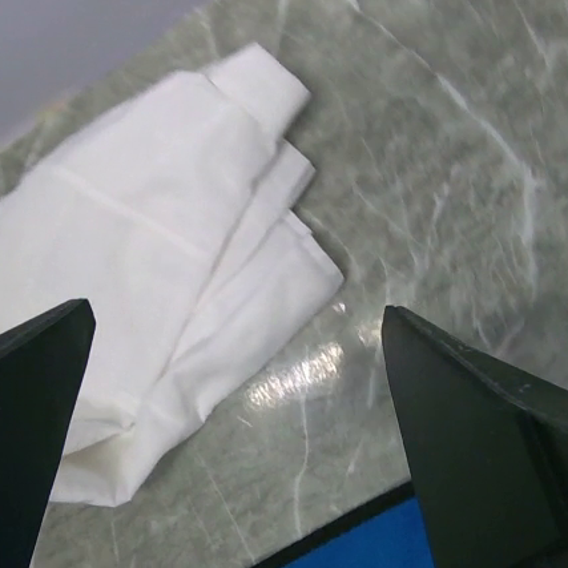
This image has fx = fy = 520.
**Question:** What lateral correction lines the TCP up with the white cloth at (x=156, y=217)? Tell me briefly.
**Answer:** 2.7 in left.

**Question:** my fingertips and the blue cloth at (x=389, y=542), less than 20 in apart?
**Answer:** yes

**Question:** What distance along the pointing axis separates the jaws from the white cloth at (x=156, y=217)? Tell me briefly.
**Answer:** Approx. 7.0 in.

